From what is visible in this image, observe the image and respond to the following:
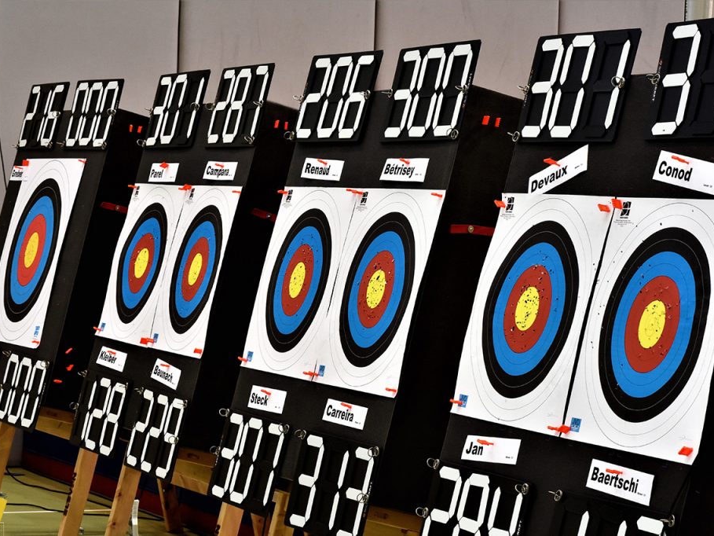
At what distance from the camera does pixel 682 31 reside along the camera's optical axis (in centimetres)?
491

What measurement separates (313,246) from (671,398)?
215 cm

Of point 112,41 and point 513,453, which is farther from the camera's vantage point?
point 112,41

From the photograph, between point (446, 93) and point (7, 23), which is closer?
point (446, 93)

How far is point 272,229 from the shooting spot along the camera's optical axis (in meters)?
7.27

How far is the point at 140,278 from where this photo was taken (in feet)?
25.7

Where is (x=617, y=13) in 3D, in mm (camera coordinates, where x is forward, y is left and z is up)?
(6966, -876, 853)

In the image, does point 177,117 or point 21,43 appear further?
point 21,43

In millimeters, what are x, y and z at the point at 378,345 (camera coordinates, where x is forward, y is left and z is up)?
(5742, -59, -214)

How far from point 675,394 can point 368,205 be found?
1880 mm

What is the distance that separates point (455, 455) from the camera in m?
5.14

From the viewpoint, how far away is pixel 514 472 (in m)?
4.88

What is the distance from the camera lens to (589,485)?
4.58 metres

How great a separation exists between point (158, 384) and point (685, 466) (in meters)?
3.25

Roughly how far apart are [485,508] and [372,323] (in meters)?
1.05

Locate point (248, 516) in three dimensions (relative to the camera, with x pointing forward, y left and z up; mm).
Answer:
(8695, 454, -1042)

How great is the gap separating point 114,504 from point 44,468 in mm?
4616

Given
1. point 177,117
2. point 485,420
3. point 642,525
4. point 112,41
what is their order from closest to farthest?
point 642,525 → point 485,420 → point 177,117 → point 112,41

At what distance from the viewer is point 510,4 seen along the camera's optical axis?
764 cm

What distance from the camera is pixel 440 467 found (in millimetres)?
5157

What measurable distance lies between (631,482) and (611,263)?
62 cm

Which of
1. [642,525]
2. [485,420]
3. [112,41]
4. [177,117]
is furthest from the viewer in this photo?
[112,41]

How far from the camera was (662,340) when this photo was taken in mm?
4556
